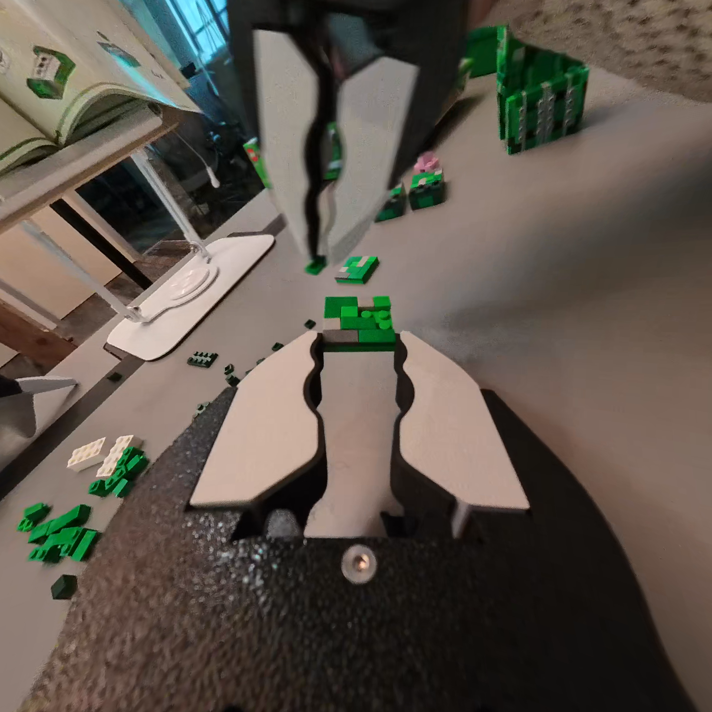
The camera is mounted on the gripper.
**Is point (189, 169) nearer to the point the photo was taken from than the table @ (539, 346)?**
no

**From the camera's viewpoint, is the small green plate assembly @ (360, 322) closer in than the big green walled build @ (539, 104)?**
yes

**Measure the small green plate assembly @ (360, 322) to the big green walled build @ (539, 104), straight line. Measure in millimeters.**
323

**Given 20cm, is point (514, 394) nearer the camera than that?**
yes

